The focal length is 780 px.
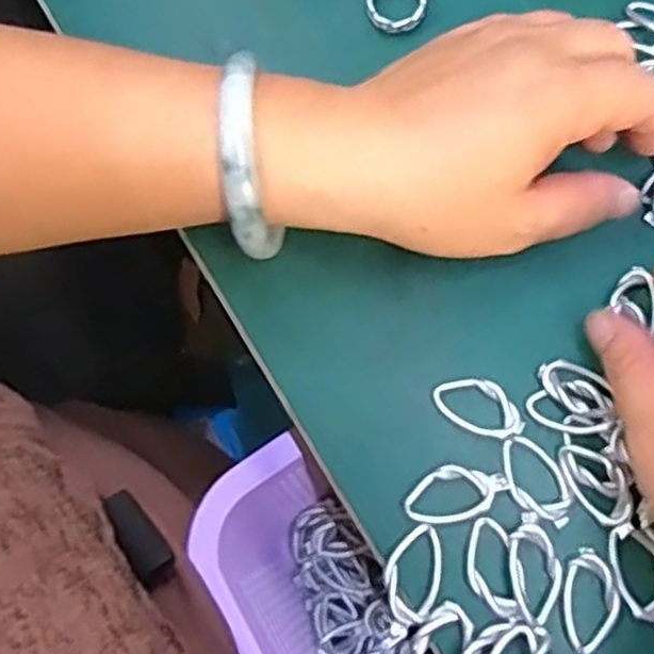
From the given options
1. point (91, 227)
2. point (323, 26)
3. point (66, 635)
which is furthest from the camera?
point (323, 26)

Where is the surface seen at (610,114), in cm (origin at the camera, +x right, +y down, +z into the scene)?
(9.0, -6.8, 23.5)

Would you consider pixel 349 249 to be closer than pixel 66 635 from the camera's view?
No

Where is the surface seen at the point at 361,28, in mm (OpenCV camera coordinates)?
(14, -124, 311)

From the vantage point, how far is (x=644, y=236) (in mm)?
287

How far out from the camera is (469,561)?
277 millimetres

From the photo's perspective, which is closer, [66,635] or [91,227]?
[66,635]

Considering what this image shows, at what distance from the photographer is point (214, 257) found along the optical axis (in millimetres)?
297

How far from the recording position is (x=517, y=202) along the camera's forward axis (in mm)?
240

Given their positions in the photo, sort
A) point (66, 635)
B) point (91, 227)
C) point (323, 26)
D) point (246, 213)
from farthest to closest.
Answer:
point (323, 26) > point (91, 227) > point (246, 213) > point (66, 635)

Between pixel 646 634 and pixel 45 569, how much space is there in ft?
0.633

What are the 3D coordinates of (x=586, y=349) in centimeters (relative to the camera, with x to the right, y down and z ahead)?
(9.6, 0.8, 28.3)

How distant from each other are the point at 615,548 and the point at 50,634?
0.181 m

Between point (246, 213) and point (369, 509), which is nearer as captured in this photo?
point (246, 213)

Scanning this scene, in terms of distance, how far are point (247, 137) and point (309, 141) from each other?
0.019 m

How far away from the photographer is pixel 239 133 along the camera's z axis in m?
0.235

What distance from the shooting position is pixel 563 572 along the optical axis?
0.274 meters

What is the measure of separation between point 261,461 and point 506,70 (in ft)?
0.613

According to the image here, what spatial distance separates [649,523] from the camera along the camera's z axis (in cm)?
27.2

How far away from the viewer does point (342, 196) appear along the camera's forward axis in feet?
0.781

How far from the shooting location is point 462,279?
29.1cm

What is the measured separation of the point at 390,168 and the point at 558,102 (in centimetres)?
5.5

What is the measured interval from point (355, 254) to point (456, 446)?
0.080 m
